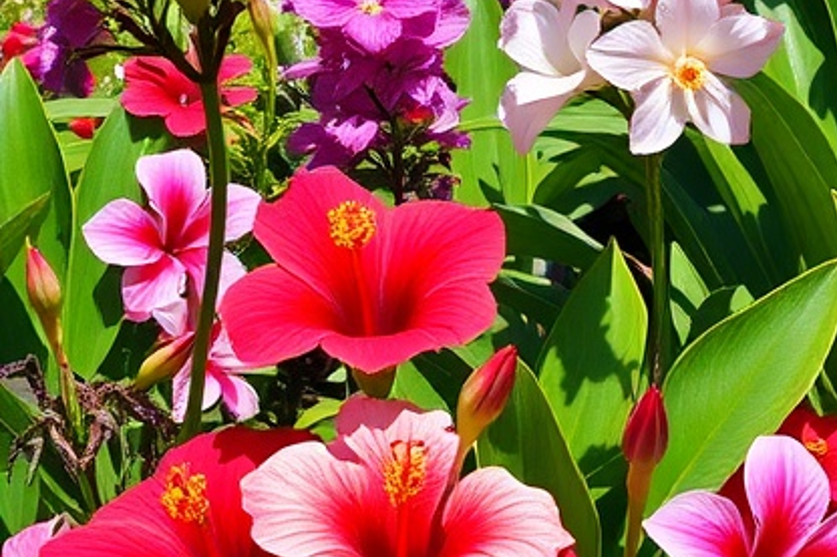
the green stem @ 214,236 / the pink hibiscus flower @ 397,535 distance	0.15 metres
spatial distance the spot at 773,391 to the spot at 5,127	0.48 metres
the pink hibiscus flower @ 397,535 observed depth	1.12 metres
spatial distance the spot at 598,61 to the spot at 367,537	0.25 metres
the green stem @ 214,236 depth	1.17 metres
